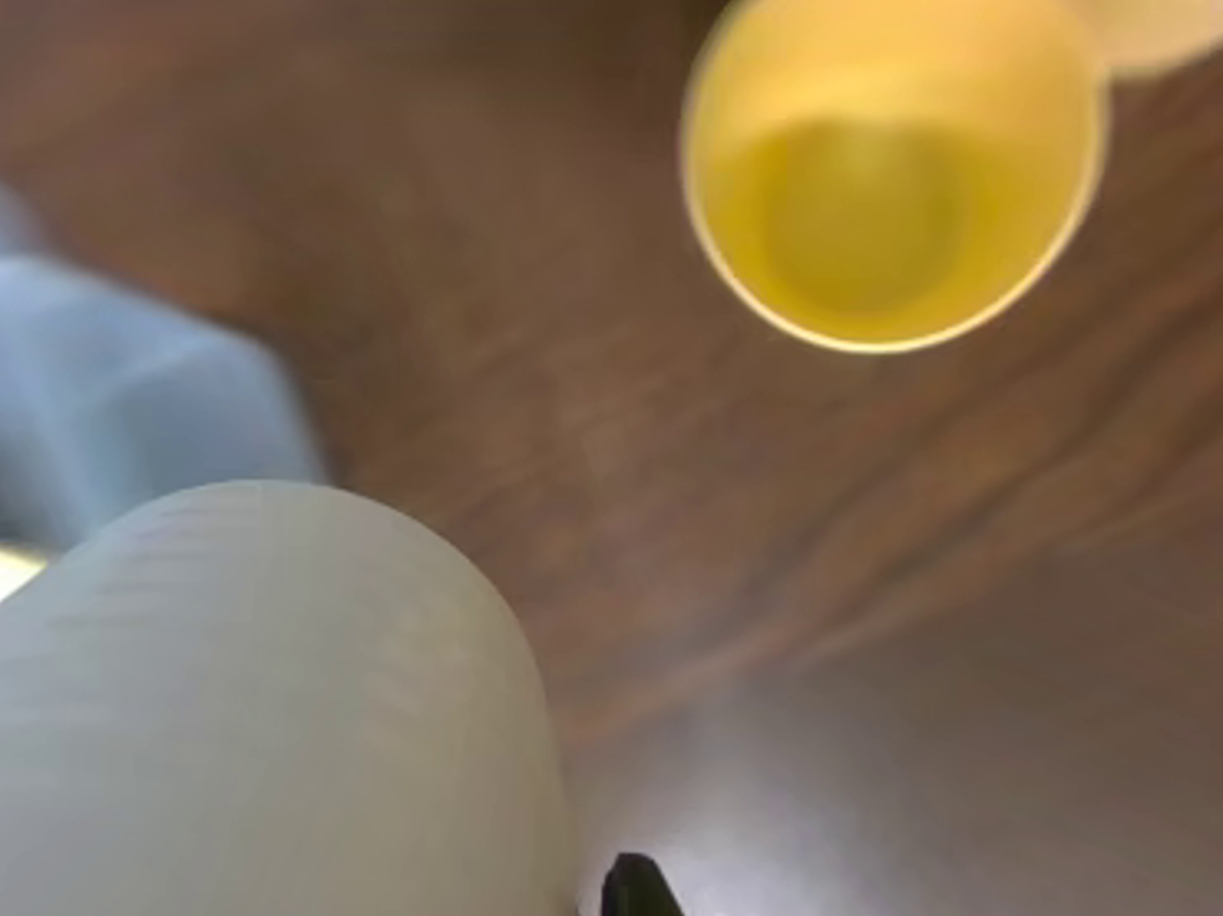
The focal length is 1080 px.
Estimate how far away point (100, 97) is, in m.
0.319
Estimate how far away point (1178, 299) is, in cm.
26.7
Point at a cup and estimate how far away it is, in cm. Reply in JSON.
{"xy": [894, 104], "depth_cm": 26.6}
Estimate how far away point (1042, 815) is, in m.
0.287
